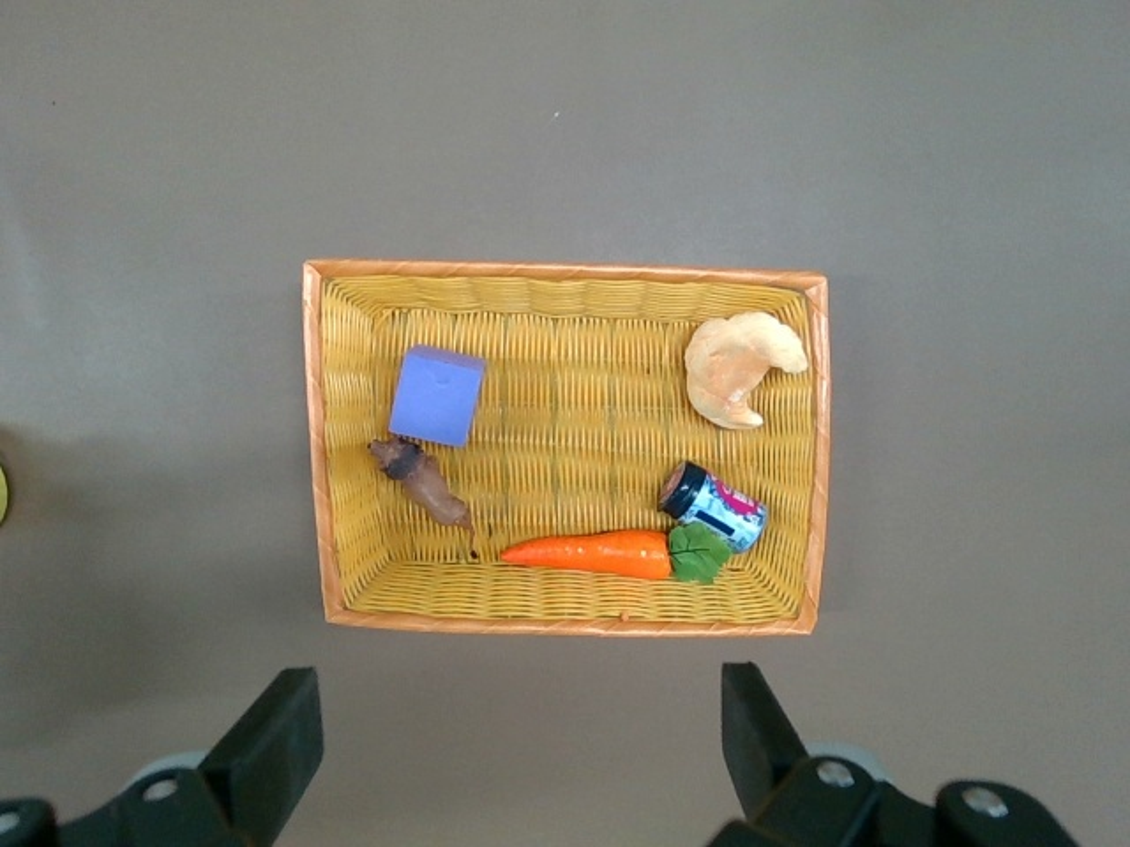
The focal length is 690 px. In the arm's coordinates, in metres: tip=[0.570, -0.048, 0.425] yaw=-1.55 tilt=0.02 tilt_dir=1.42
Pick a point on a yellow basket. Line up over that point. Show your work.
Yellow basket: pixel (587, 422)
Where the gripper would land: (560, 440)
Gap right in the image ~ 0.022 m
Gap up in the image ~ 0.015 m
Image right, in the arm's axes = (cos(yaw), sin(yaw)) = (cos(-1.55), sin(-1.55)) = (0.021, -1.000)
Image up, in the arm's axes = (-sin(yaw), cos(yaw)) = (1.000, 0.021)
Move = gap right * image right + gap up * image up = 0.022 * (0.021, -1.000) + 0.015 * (1.000, 0.021) = (0.015, -0.022) m
New position = tip + move = (0.570, -0.048) + (0.015, -0.022) = (0.585, -0.070) m
Length of the move = sqrt(0.015**2 + (-0.022)**2) = 0.027 m
Already lined up (within 0.02 m)? 0.027 >= 0.02, so no
